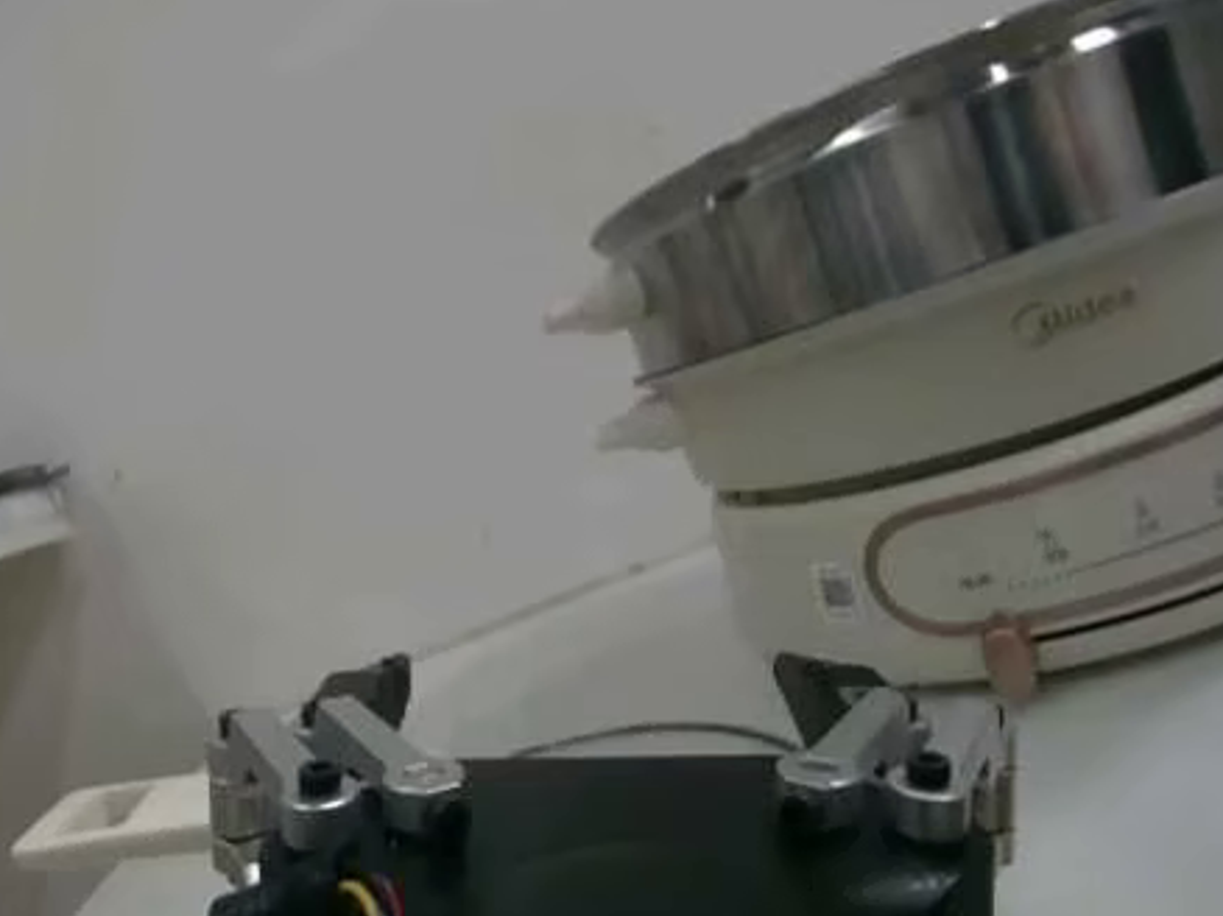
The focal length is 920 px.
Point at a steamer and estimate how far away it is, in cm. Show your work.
Pixel: (989, 188)
Opposite edges: (878, 69), (1117, 653)
Apparent size = √((1117 - 878)² + (653 - 69)²) = 631 px
Real size ≈ 21.0 cm
Distance = focal length · real size / apparent size = 920 · 21.0 / 631 = 30.6 cm
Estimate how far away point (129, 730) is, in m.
0.75
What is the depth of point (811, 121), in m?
0.31
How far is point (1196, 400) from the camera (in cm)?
29.4
